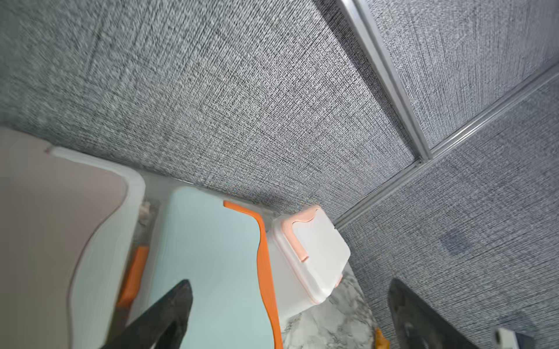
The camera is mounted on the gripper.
(1) Is the lid positioned less than 0.7 m from the arm's fingertips?
Solution: Yes
